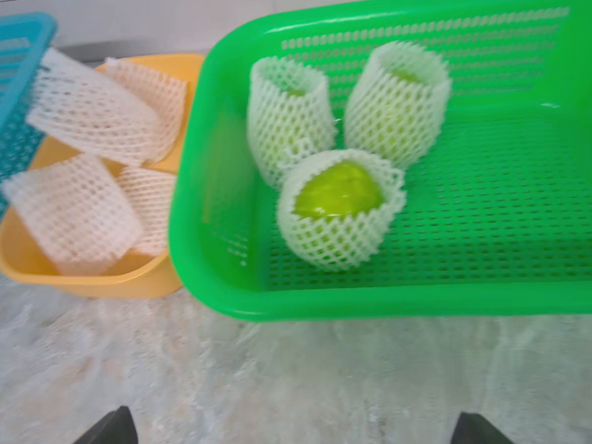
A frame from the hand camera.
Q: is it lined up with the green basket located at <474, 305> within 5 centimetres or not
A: nope
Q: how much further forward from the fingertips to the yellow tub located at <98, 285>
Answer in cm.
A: 13.5
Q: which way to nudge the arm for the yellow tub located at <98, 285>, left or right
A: left
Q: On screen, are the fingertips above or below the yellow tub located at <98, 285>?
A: below
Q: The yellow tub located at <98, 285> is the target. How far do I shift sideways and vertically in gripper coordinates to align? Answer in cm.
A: left: 13.9, down: 4.7
